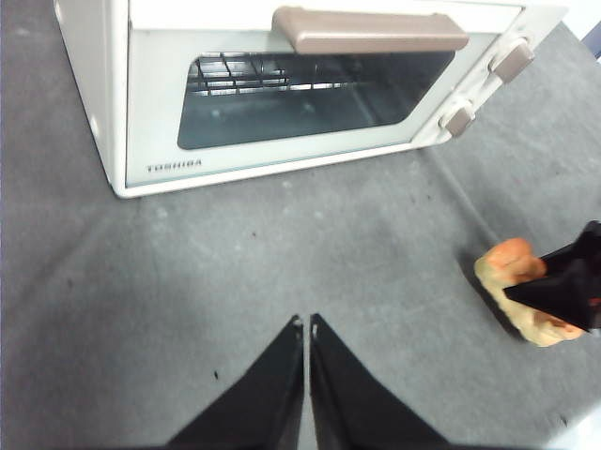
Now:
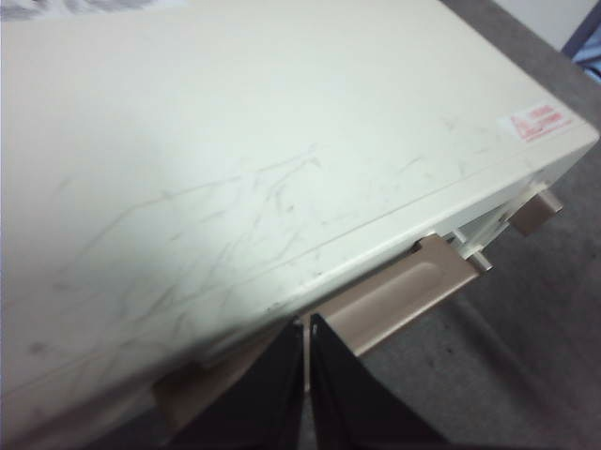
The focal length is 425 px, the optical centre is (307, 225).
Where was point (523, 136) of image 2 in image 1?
out of view
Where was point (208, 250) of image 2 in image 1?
out of view
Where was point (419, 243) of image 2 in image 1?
[434, 15]
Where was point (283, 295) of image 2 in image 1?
out of view
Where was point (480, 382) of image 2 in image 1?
[448, 221]
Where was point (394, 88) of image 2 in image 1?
out of view
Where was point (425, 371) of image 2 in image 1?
[408, 204]
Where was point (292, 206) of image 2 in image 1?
out of view
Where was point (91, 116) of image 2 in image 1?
out of view
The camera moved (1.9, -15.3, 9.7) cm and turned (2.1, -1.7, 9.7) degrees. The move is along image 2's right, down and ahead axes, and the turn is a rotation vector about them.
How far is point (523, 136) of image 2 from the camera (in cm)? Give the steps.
In image 1: out of view, so can't triangulate
Depth by eye ≈ 23.7 cm
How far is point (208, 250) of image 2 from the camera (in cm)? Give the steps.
In image 1: out of view, so can't triangulate
Depth by eye ≈ 15.0 cm
